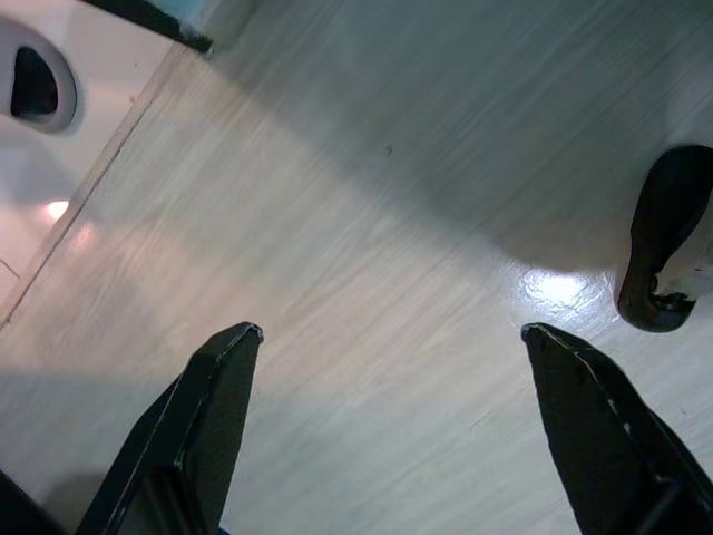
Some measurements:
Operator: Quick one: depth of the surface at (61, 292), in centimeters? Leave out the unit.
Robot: 67.4
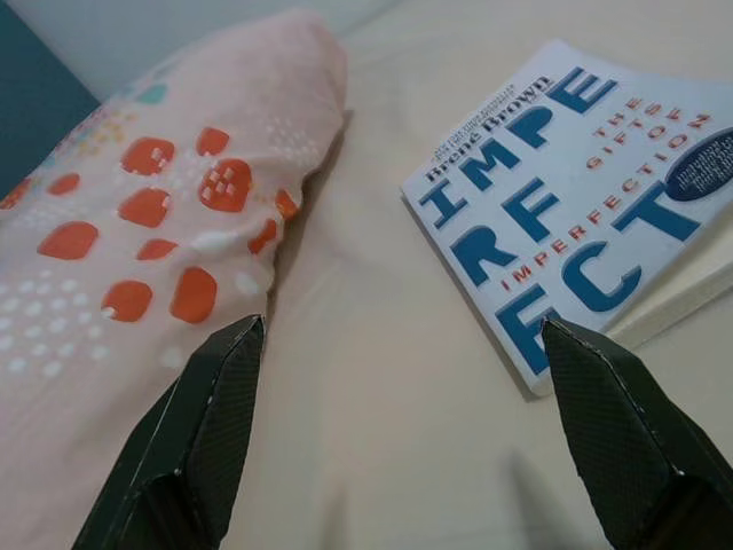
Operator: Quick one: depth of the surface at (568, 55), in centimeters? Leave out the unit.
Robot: 30.1
